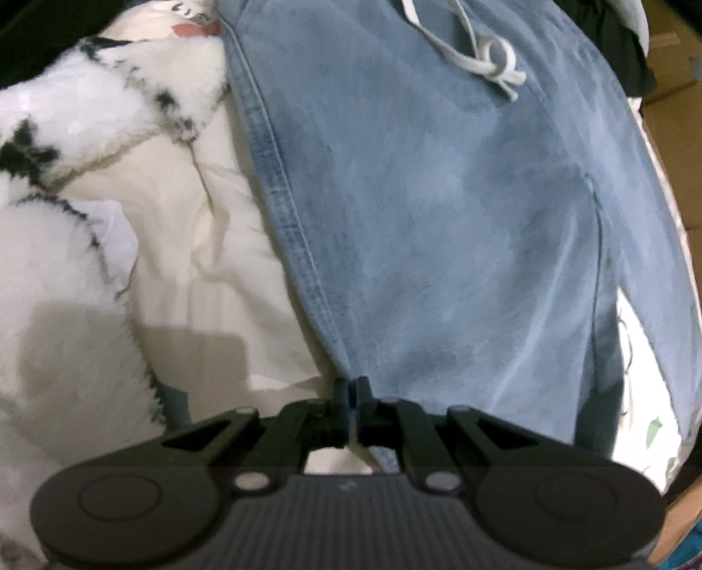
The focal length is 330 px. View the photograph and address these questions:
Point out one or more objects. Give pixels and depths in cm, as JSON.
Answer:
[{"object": "white drawstring", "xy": [487, 57], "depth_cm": 19.6}]

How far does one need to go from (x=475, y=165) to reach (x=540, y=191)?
0.060m

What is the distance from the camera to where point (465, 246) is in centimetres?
19.9

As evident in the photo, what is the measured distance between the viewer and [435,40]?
0.195 m

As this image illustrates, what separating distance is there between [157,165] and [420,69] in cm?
18.8

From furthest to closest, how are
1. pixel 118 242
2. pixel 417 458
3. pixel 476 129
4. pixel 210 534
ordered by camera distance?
pixel 476 129, pixel 118 242, pixel 417 458, pixel 210 534

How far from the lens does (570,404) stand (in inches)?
8.82

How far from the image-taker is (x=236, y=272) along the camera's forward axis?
0.164 meters

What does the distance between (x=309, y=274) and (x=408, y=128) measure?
0.114m

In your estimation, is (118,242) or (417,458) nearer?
(417,458)

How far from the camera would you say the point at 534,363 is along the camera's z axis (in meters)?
0.214

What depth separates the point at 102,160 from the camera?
0.469ft

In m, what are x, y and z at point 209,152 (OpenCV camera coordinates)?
(-0.081, -0.080, 0.160)

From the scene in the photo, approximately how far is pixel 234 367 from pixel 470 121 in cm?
22.5

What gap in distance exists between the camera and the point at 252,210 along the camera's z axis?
166mm

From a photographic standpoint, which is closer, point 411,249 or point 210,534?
point 210,534

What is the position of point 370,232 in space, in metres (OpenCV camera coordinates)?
(0.010, -0.034, 0.179)

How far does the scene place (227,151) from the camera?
163mm
